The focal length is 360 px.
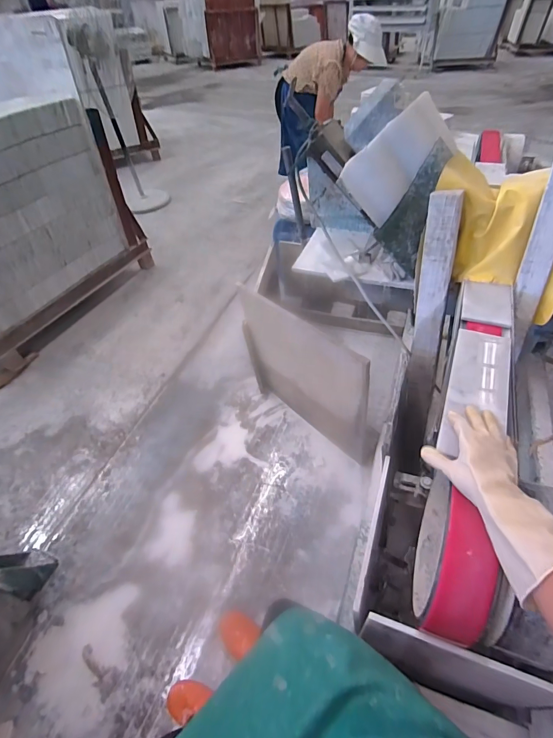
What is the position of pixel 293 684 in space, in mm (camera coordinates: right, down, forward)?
(27, 461, 517)

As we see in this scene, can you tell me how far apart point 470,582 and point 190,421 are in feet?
4.186

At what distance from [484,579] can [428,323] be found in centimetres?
59.8

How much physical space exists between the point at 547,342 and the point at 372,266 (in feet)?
1.755

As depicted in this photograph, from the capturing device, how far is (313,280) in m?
1.738

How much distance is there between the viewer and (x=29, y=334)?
1839 mm

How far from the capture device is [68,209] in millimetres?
1789

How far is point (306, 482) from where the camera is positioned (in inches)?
52.38

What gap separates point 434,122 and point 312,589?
127.4 centimetres

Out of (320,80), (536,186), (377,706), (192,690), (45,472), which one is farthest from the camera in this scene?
(320,80)

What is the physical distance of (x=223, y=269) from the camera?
2248 millimetres

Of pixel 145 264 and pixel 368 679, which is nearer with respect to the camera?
pixel 368 679

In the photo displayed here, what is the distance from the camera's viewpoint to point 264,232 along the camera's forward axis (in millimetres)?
2426

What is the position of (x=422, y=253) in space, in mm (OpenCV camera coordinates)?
(345, -271, 823)

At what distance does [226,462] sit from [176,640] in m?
0.556

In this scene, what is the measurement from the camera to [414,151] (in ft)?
2.504

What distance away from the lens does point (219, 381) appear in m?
1.696

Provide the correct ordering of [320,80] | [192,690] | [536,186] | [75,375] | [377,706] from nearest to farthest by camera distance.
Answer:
[377,706] < [536,186] < [192,690] < [75,375] < [320,80]

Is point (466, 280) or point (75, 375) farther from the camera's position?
point (75, 375)

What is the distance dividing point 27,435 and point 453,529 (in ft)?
5.611

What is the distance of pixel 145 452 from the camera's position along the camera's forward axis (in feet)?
4.995

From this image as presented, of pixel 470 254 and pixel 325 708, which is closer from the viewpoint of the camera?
pixel 325 708

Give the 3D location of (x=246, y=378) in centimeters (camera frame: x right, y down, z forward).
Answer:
(-13.0, 4.8, 167.8)
